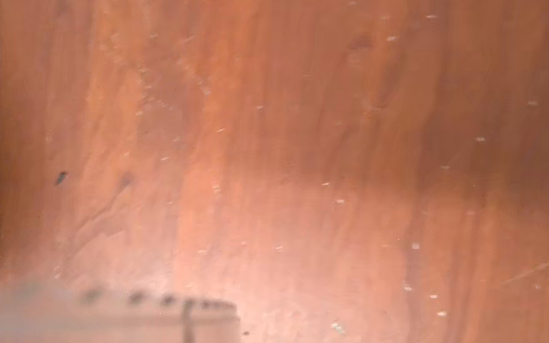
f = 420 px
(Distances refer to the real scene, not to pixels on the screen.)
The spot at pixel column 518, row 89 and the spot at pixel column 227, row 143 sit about 128 mm from each other.
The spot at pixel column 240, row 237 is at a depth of 205 mm.
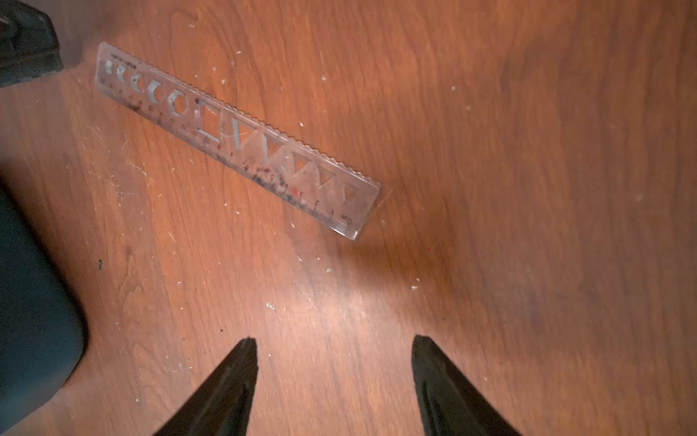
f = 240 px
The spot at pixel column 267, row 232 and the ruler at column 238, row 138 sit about 52 mm from each other.
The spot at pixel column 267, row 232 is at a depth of 141 mm.
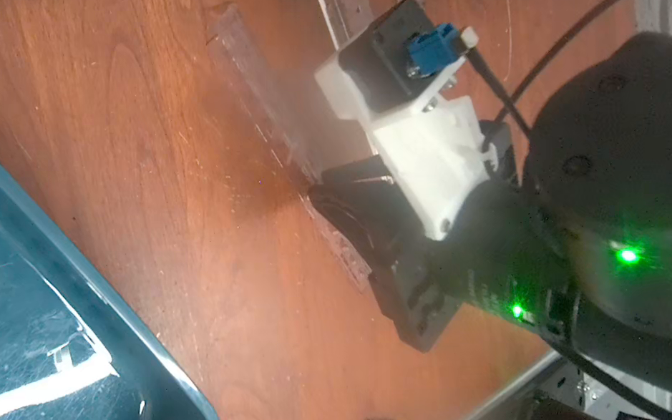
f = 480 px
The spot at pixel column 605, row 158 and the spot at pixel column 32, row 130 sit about 234 mm from each other.
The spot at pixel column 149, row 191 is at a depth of 258 mm.
